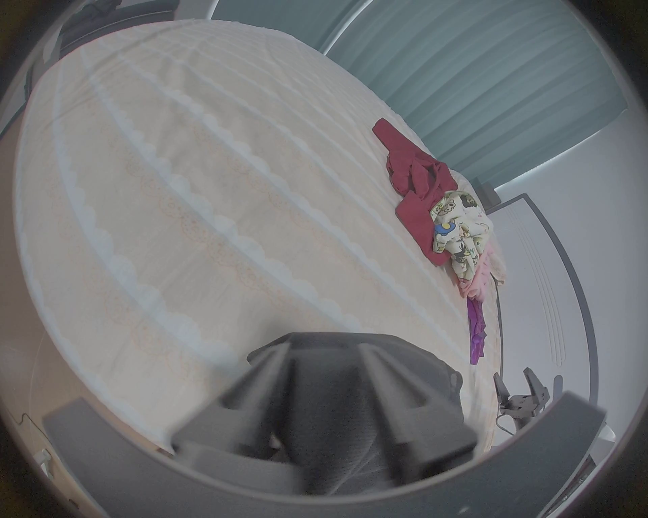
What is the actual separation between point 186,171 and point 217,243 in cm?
7.6

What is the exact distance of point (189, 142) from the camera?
0.126 m

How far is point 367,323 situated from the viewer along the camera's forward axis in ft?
0.564

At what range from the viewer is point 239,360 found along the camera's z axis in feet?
0.332

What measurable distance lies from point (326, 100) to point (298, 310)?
45.2 cm

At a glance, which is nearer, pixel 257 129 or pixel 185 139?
pixel 185 139

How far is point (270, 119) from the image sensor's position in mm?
196

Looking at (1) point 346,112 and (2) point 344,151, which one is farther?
(1) point 346,112

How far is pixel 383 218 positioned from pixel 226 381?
10.36 inches

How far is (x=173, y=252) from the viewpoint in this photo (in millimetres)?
99

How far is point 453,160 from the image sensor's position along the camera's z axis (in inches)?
44.68

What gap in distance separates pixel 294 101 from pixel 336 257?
29.7cm

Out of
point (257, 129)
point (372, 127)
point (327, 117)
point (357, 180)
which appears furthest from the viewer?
point (372, 127)

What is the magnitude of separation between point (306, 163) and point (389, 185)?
0.605 feet

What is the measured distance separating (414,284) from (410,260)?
0.038m

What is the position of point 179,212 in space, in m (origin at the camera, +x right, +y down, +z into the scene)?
(-0.110, -0.035, 0.109)

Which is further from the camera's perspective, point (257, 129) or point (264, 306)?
point (257, 129)

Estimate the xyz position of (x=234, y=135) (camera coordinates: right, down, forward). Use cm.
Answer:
(-9.9, -13.7, 15.7)

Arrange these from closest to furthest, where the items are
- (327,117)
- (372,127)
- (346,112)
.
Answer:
(327,117) → (346,112) → (372,127)

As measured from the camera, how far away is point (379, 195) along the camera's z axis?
27.0cm

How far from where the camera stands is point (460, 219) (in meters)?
0.261

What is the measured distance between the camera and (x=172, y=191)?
10.9cm

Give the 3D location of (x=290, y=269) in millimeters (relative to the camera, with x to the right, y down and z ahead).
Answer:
(-28, 9, 147)
